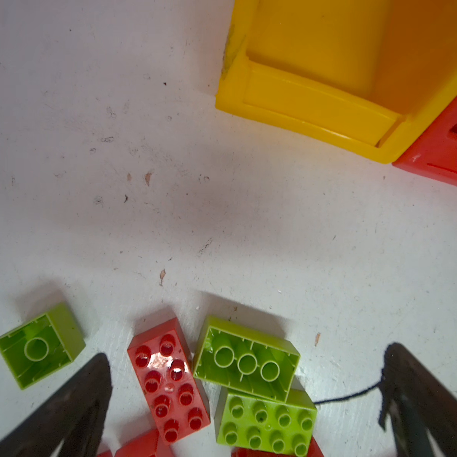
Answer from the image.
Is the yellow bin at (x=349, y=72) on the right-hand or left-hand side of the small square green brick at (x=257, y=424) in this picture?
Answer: Right.
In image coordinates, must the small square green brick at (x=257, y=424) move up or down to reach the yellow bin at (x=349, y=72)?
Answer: Up.
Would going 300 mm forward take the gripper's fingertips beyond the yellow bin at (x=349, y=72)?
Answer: Yes.
